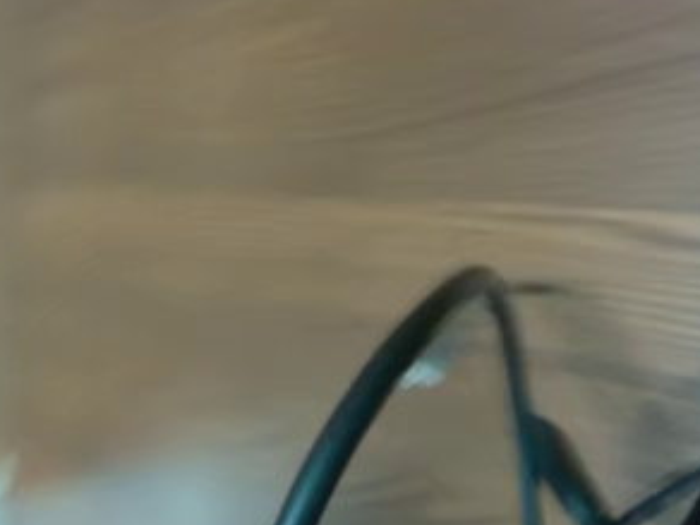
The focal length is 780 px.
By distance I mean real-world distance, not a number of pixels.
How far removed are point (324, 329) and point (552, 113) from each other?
19.3 centimetres

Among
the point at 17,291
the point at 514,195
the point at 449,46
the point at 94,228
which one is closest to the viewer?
the point at 514,195

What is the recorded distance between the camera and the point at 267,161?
55.3 cm

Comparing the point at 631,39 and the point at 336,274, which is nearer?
the point at 631,39

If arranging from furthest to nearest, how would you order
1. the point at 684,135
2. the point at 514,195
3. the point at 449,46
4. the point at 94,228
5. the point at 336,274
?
the point at 94,228, the point at 336,274, the point at 449,46, the point at 514,195, the point at 684,135

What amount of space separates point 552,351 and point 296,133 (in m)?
0.233

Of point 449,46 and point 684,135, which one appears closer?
point 684,135

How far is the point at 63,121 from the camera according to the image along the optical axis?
76.2cm

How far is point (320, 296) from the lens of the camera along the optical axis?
51.2 cm

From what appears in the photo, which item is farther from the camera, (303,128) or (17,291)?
(17,291)

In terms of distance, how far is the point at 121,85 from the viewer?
0.690 meters

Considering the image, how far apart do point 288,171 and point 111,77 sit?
259 mm

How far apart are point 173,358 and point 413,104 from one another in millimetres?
289

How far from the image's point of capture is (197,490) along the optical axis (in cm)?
58.9

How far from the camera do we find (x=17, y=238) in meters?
0.822

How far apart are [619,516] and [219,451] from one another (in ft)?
0.991

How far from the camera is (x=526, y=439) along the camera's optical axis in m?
0.408

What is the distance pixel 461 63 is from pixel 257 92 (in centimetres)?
17.3

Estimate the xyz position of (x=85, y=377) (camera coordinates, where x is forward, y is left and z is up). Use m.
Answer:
(0.715, 0.253, -0.110)

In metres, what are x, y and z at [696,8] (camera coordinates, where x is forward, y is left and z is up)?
(0.368, -0.150, 0.111)

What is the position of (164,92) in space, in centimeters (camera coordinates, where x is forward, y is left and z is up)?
(64.2, 15.5, 14.0)

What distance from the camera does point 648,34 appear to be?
14.99 inches

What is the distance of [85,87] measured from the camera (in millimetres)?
734
